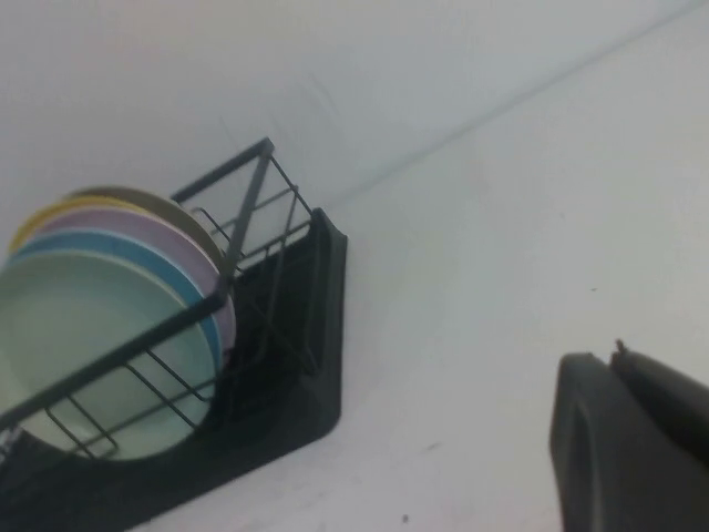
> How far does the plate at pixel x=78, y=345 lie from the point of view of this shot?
About 52.4 centimetres
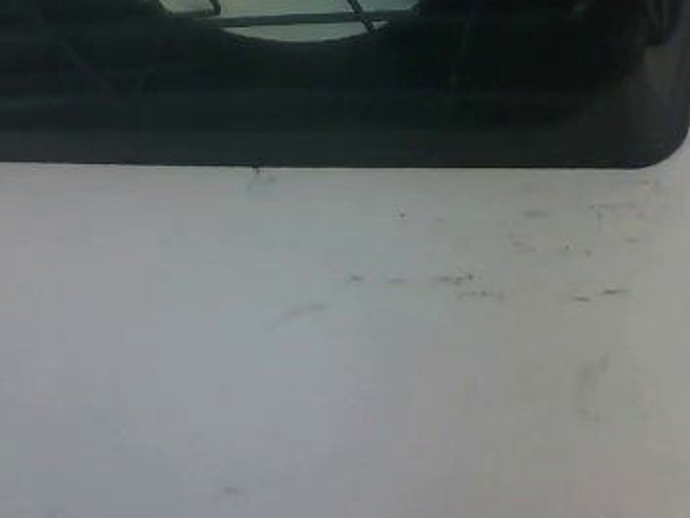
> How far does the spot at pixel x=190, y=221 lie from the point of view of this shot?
About 49.7 centimetres
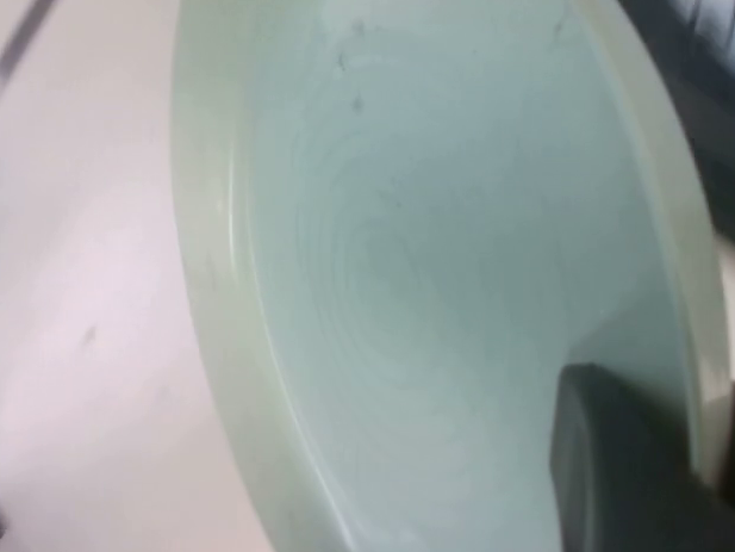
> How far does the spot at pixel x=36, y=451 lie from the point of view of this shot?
About 49.5 centimetres
